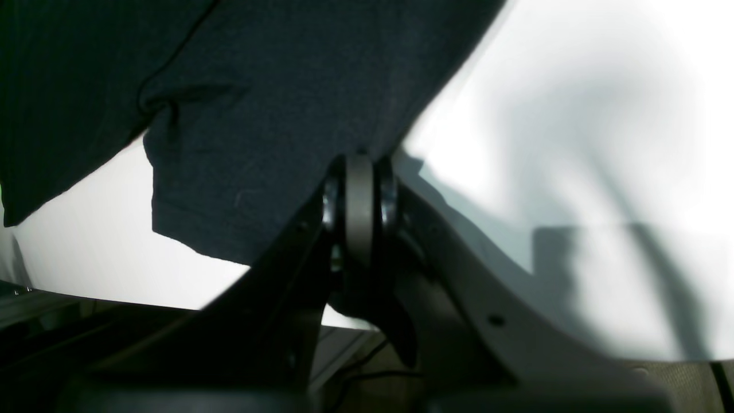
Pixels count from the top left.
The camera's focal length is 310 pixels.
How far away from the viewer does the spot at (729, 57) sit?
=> Approx. 95 mm
